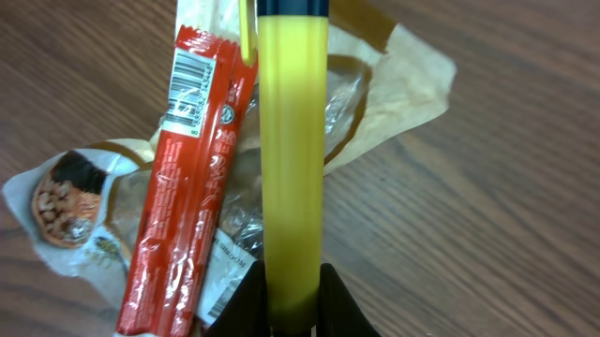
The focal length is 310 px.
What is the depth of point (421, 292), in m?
0.16
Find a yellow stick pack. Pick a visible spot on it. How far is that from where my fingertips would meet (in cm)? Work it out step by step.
Where the fingertips would meet: at (296, 278), depth ≈ 9.5 cm
Yellow stick pack: at (292, 139), depth ≈ 6.4 cm
Ahead = object depth - fingertip depth = 6.4 - 9.5 = -3.1 cm
Right of the fingertips ≈ -0.1 cm
Down from the fingertips ≈ -4.1 cm
Straight-line distance = sqrt(ahead^2 + right^2 + down^2) = sqrt((-3.1)^2 + (-0.1)^2 + (-4.1)^2) = 5.1 cm
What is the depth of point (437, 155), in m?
0.17
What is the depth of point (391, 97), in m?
0.15
